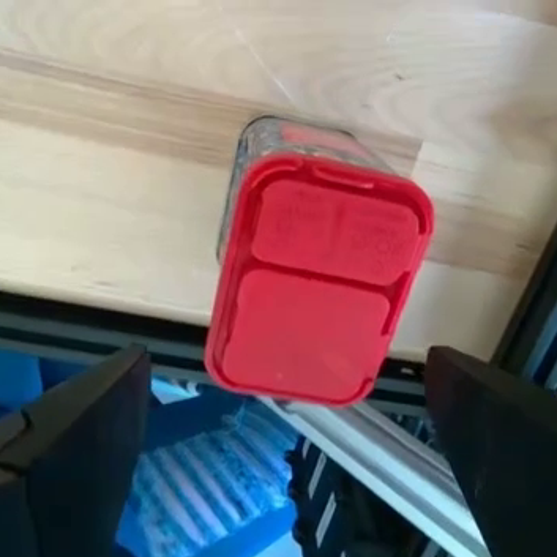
How much left-right adjustment before the fingers are lined up with the red lid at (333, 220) in cm? Tell me briefly.

About 1.0 centimeters right, I think.

Distance from the jaw tips to the red lid along the approach axis in cm? Tell me briefly.

Looks like 2.2 centimeters.

From the gripper's perspective, how far above or below its aim is the red lid in cm? Tell me briefly.

2.7 centimeters up.

